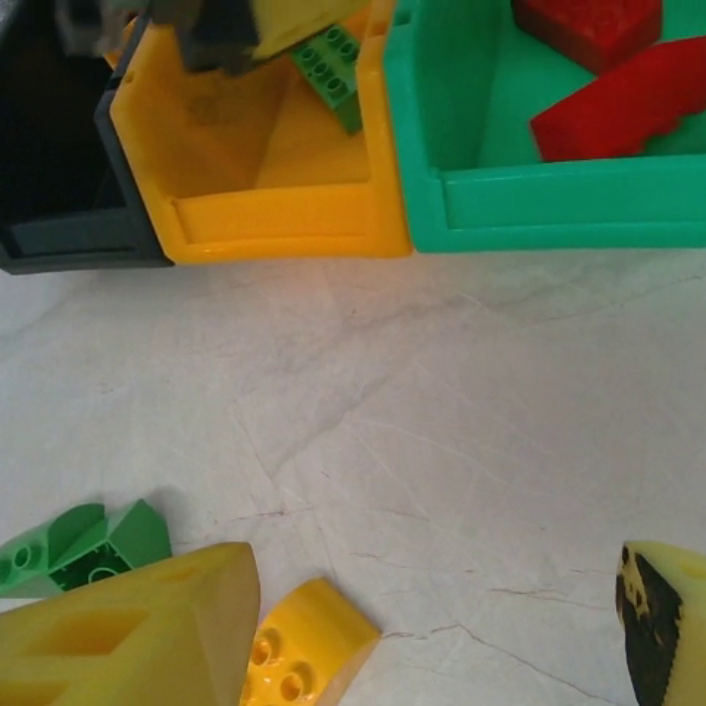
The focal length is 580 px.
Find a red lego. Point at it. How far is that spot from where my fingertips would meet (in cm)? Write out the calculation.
Where the fingertips would meet: at (436, 572), depth ≈ 9.3 cm
Red lego: at (642, 99), depth ≈ 21.3 cm
Forward = object depth − fingertip depth = 21.3 − 9.3 = 12.0 cm
Right of the fingertips ≈ 7.8 cm
Down from the fingertips ≈ -13.0 cm
Straight-line distance = √(forward² + right² + down²) = √(12.0² + 7.8² + (-13.0)²) = 19.3 cm
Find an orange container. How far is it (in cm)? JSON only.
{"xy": [249, 172], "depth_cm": 29.5}
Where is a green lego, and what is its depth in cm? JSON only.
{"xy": [327, 55], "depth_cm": 29.0}
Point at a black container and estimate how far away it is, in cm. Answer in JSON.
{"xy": [53, 202], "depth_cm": 32.3}
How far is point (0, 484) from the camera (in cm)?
29.0
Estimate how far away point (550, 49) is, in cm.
26.6
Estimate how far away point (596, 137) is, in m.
0.213
